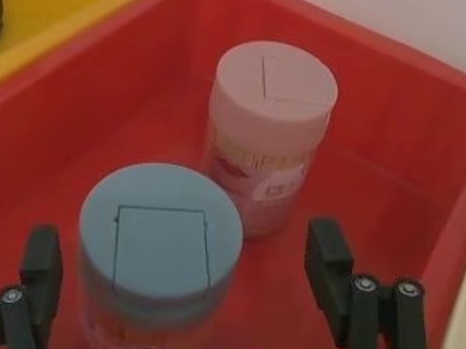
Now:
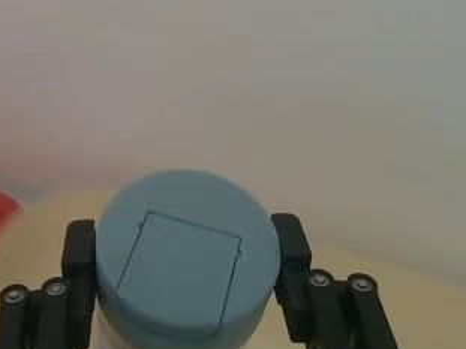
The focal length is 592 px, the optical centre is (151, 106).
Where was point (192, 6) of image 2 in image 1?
out of view
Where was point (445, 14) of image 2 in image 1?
out of view
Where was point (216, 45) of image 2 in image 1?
out of view
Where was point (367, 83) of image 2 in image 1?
out of view
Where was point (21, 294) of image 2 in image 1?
on the gripper
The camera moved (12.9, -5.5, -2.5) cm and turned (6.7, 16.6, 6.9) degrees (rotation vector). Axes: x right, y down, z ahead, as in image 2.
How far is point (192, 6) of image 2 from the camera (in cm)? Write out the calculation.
Same point in image 1: out of view, so can't triangulate
Estimated depth ≈ 27.9 cm
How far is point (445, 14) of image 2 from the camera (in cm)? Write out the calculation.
Same point in image 1: out of view, so can't triangulate
Estimated depth ≈ 23.8 cm
